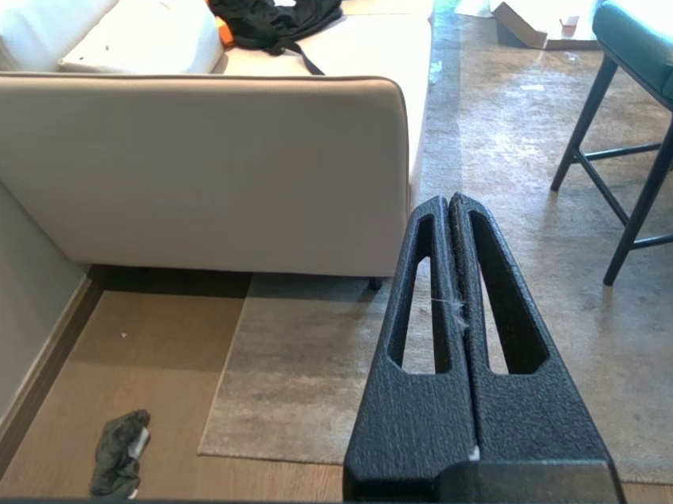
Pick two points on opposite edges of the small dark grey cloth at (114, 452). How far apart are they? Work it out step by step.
Real span ≈ 9.8 cm
Endpoints: (95, 448), (140, 458)
Span in pixels = sqrt((140 - 95)^2 + (458 - 448)^2) = 46 px
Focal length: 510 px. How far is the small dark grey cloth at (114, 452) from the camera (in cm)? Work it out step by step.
Distance from the camera = focal length * real span / span in pixels = 510 * 9.8 / 46 = 108.7 cm
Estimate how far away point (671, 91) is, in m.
1.002
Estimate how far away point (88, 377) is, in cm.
122.1
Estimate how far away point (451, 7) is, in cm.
232.7
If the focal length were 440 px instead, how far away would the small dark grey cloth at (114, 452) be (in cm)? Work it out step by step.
Distance from the camera = focal length * real span / span in pixels = 440 * 9.8 / 46 = 93.7 cm
